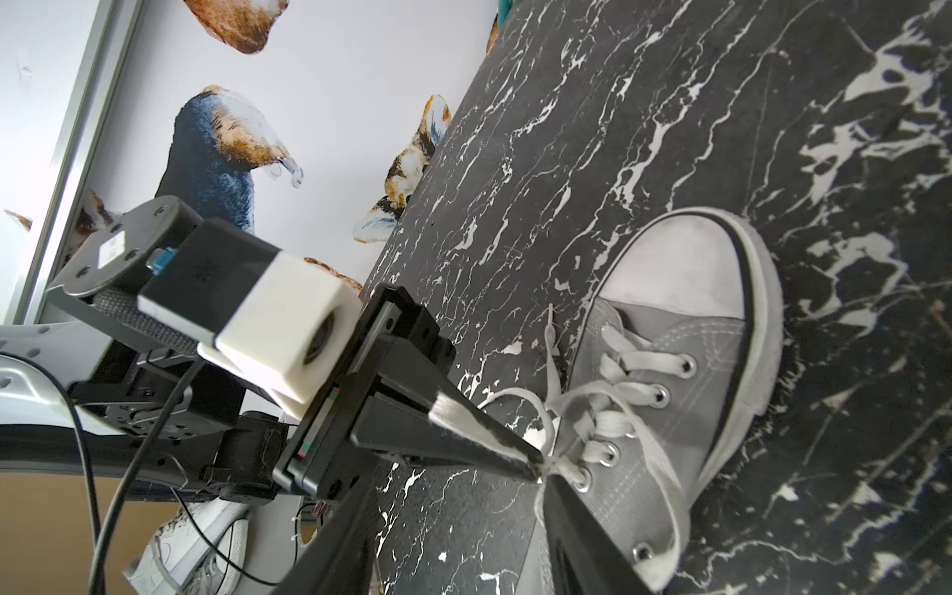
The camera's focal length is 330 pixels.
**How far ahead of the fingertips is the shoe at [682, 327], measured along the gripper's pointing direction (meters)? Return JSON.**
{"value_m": 0.067}

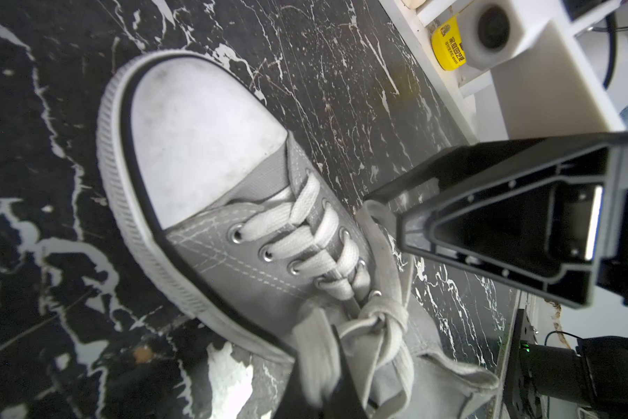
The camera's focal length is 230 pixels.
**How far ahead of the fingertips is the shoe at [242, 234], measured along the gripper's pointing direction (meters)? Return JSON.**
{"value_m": 0.016}

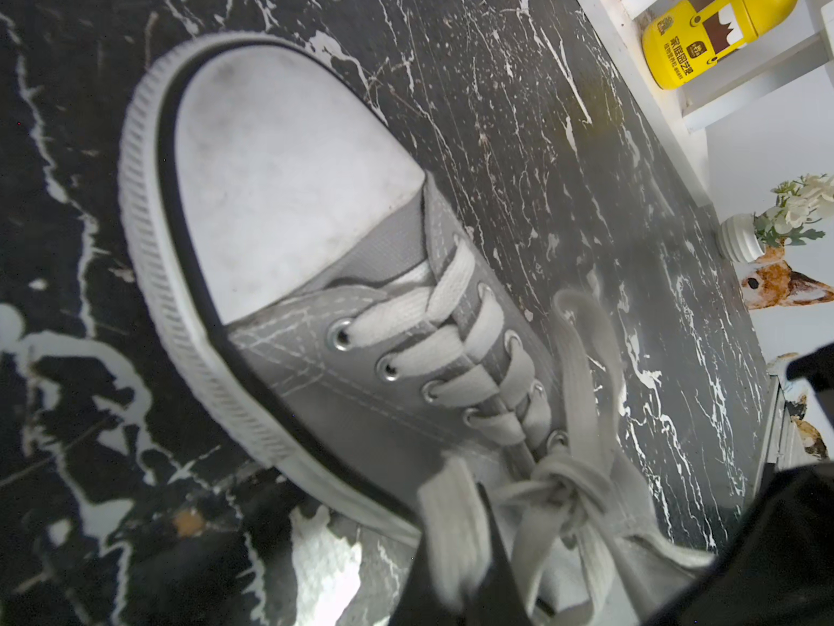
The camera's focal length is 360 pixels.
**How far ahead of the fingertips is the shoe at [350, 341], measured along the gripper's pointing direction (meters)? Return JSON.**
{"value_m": 0.013}

